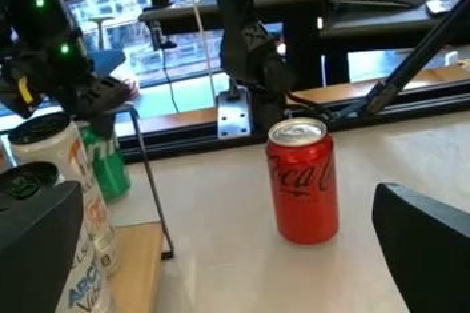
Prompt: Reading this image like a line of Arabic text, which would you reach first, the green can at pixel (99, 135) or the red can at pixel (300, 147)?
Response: the red can

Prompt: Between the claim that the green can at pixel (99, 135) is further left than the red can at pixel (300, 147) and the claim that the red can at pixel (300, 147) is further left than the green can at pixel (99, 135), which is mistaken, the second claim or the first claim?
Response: the second claim

